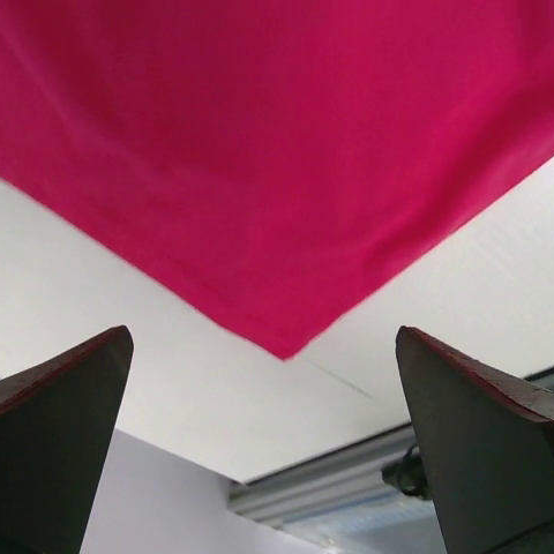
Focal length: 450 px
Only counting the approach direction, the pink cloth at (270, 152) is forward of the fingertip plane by 8.9 cm.
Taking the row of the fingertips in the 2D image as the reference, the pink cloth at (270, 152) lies above it.
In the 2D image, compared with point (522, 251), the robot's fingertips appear lower.
